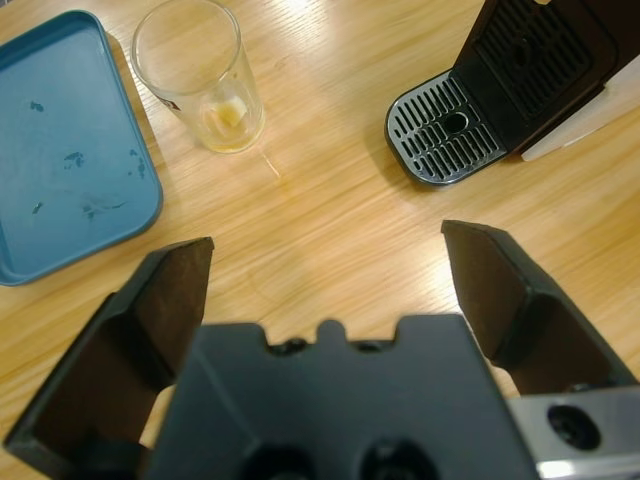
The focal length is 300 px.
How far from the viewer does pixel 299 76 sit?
267 mm

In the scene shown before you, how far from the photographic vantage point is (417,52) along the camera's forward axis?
26.7 centimetres

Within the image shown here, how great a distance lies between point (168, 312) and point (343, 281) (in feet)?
0.568

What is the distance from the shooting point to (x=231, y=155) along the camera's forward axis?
0.855 feet

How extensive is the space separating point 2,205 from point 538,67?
43.2cm

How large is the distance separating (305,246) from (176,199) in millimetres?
120

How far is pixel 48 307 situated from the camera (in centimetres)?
24.9

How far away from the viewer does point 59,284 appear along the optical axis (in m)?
0.251

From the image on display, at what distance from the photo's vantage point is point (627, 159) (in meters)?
0.252

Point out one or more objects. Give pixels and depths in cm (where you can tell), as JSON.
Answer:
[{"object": "clear glass", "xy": [201, 76]}, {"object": "blue tray", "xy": [61, 151], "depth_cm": 26.3}]

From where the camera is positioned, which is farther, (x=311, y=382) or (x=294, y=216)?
(x=294, y=216)

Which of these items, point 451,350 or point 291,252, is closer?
point 451,350

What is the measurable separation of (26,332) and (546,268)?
44.1 cm

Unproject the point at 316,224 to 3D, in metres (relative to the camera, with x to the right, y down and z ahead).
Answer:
(-0.009, -0.030, 0.252)

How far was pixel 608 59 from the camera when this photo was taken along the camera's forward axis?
135 mm

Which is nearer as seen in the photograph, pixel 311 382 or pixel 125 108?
pixel 311 382

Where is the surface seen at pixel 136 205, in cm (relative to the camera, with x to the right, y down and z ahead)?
(-16.3, -4.6, 25.5)

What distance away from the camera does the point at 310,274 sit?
0.813 ft
